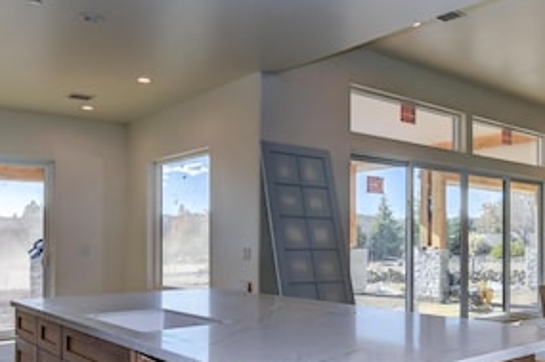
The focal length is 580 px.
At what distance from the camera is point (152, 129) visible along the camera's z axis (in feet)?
26.6

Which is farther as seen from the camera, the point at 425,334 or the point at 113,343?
the point at 113,343

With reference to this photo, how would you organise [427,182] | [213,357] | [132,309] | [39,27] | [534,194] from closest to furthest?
[213,357]
[132,309]
[39,27]
[427,182]
[534,194]

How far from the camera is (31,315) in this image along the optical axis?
352cm

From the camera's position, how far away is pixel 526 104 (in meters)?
8.62

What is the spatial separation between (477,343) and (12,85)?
20.1 feet

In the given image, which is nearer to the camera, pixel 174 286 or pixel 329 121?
pixel 329 121

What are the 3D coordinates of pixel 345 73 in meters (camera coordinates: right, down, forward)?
(0.83, -1.18, 6.51)

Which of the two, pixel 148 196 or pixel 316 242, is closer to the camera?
pixel 316 242

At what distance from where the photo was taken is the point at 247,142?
6.09 metres

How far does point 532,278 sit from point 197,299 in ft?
22.6

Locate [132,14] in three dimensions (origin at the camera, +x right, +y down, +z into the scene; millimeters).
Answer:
(-967, -1192, 4570)

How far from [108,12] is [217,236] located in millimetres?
2725

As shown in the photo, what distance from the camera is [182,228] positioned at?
758cm

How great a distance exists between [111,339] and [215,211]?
4101 millimetres

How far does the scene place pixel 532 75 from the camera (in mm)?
7169

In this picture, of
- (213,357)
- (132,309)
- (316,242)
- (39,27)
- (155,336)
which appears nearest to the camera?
(213,357)

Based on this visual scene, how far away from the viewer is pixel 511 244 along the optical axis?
332 inches

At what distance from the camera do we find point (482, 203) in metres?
8.04

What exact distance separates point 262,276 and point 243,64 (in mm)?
2042

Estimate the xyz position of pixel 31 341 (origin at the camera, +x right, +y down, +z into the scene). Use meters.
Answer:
(-1.32, 0.91, 3.54)

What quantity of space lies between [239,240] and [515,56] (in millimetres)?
3718

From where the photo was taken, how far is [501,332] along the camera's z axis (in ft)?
6.92
